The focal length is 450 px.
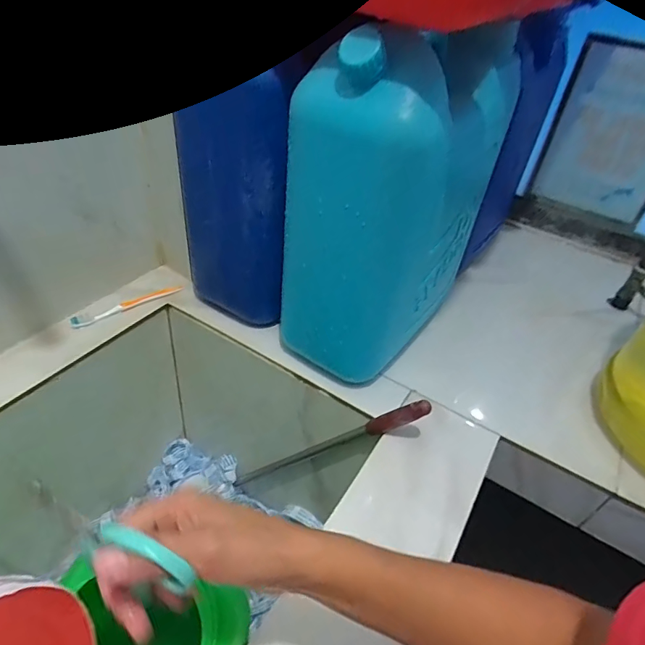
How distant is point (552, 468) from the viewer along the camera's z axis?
0.58 metres

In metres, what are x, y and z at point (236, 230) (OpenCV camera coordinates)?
(-0.113, -0.120, 0.597)

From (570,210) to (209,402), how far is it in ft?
2.77

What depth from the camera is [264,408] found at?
0.90 metres

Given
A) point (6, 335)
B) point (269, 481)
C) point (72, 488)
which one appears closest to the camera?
point (6, 335)

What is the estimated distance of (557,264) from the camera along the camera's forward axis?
3.277ft

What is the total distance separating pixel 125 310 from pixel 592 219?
3.001 ft

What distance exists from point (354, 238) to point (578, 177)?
2.144ft

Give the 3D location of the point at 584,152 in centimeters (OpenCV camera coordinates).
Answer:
(49.2, -31.9, 85.3)

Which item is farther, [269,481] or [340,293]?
[269,481]

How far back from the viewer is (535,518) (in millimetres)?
654

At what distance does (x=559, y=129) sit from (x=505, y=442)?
0.63 meters

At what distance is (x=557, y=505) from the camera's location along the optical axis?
1.980 feet

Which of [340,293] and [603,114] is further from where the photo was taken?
[603,114]

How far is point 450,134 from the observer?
437 millimetres

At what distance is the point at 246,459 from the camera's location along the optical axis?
35.82 inches

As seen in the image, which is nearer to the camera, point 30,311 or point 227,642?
point 227,642

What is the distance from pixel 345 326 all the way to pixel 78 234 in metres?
0.42

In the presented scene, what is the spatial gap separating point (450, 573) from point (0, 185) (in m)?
0.61

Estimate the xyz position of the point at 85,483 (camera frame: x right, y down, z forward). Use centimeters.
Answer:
(-37.8, 25.5, 72.3)

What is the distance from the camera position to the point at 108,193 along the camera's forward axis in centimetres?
66.8

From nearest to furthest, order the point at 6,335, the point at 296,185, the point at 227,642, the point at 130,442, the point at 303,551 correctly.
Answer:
the point at 303,551 < the point at 227,642 < the point at 296,185 < the point at 6,335 < the point at 130,442

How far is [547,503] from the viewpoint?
0.61 m
